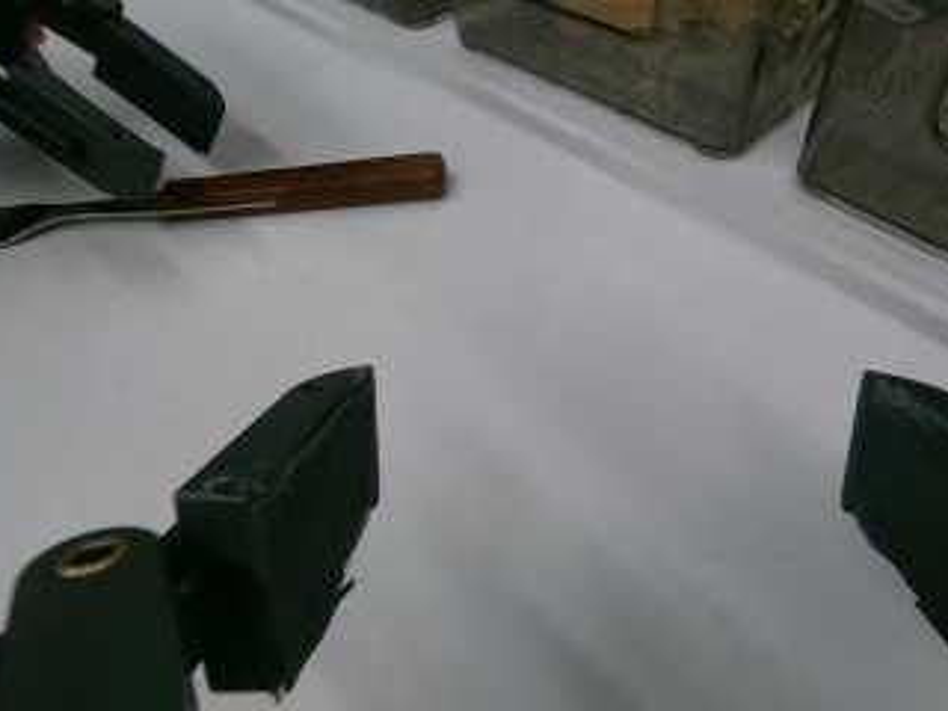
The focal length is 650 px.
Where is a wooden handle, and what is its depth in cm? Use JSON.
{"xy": [398, 179], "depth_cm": 21.4}
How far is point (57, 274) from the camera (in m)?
0.208
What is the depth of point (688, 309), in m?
0.178
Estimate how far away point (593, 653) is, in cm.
12.3
